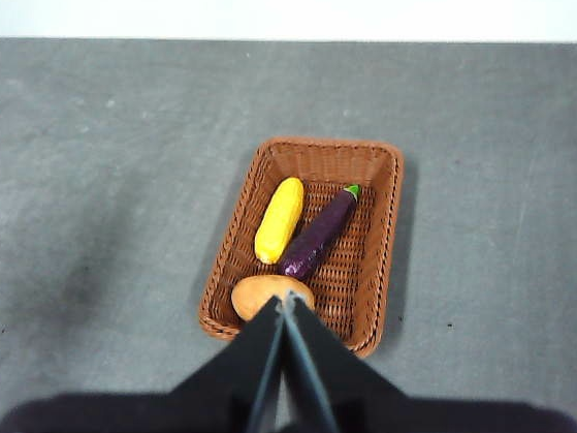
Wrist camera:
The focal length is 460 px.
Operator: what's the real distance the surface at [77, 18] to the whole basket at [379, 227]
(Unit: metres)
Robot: Estimated: 0.76 metres.
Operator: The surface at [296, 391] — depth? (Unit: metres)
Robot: 0.10 metres or so.
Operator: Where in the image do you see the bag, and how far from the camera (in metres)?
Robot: I can't tell, because I don't see any bag.
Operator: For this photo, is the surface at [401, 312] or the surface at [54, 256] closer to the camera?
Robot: The surface at [401, 312] is closest.
